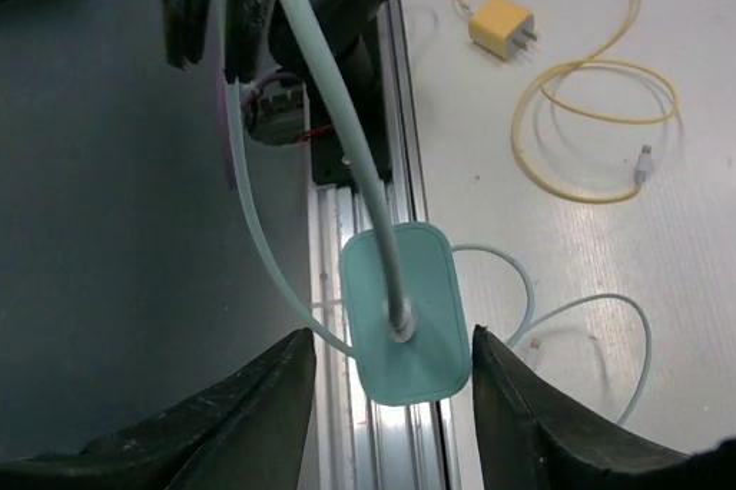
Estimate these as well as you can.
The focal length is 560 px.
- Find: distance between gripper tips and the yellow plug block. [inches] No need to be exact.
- 17 inches away.
